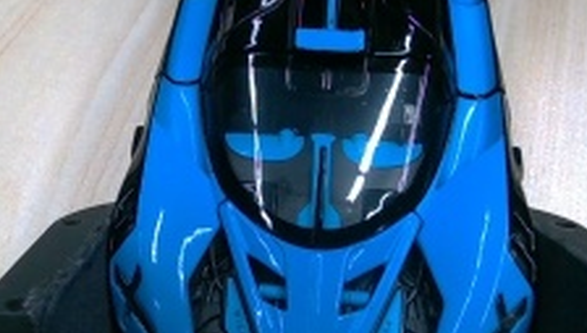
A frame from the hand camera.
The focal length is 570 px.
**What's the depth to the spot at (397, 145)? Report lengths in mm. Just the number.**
85

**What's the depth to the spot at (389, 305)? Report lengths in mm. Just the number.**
86

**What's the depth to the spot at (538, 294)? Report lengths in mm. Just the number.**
80

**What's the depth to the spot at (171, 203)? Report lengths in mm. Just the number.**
81

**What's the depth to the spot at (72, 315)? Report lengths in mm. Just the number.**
66

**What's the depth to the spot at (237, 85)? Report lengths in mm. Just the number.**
88

